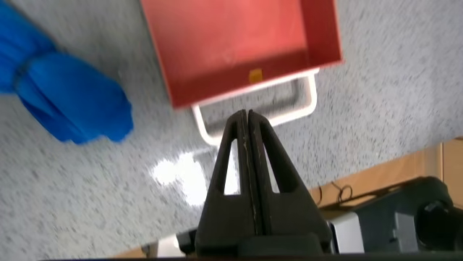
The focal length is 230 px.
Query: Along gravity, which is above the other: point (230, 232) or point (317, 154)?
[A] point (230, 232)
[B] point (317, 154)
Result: A
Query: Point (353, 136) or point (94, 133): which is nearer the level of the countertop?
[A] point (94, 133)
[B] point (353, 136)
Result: B
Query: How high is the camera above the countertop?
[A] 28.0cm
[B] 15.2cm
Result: A
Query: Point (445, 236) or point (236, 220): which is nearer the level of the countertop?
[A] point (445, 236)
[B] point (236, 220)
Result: A
